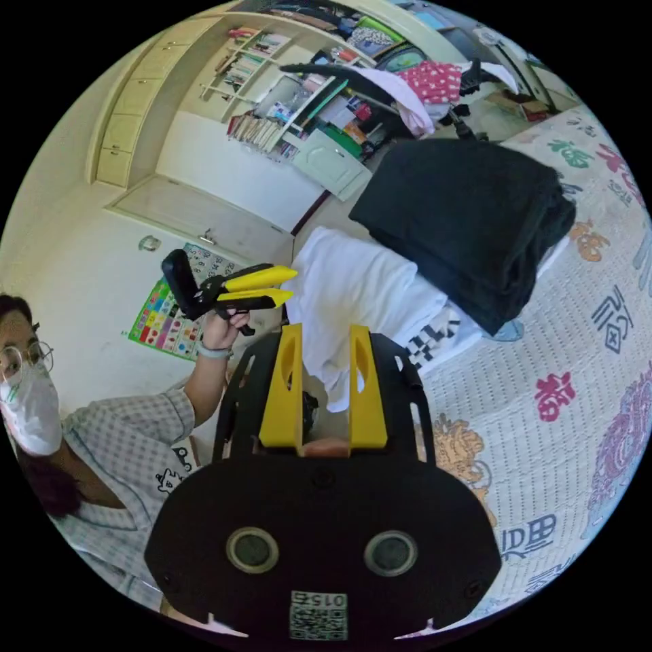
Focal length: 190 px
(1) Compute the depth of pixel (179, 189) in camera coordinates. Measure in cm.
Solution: 142.7 cm, roughly.
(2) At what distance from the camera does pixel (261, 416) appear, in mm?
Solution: I'd estimate 67 mm.
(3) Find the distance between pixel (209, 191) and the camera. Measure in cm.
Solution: It's about 163.8 cm away.
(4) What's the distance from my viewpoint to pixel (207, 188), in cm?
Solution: About 160.1 cm.
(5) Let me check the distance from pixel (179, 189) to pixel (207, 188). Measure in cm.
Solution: Close to 34.3 cm.
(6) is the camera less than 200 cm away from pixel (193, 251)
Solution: yes
